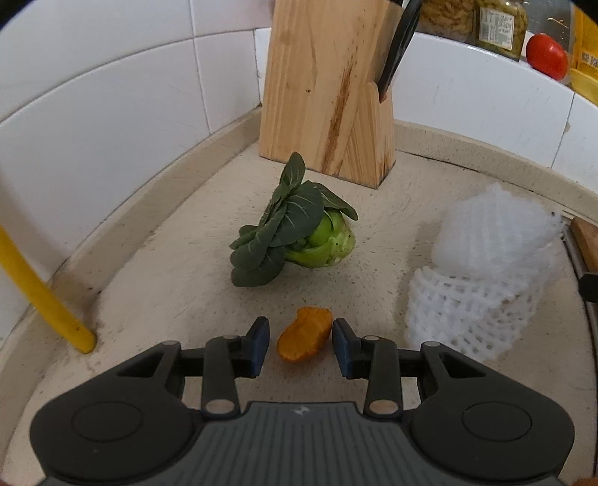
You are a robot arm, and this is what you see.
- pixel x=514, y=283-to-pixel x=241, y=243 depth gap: 59 mm
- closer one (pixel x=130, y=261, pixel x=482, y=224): Pixel x=482, y=224
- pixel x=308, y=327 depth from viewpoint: 154 mm
